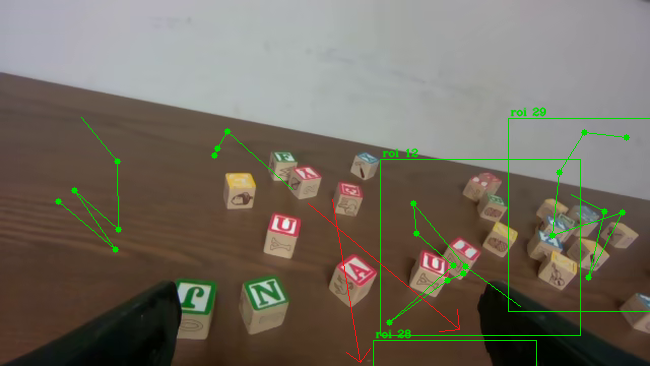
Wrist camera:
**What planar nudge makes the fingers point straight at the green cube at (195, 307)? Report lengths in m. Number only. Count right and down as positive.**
[-0.093, 0.108]

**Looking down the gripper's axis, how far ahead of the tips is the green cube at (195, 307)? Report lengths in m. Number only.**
0.099

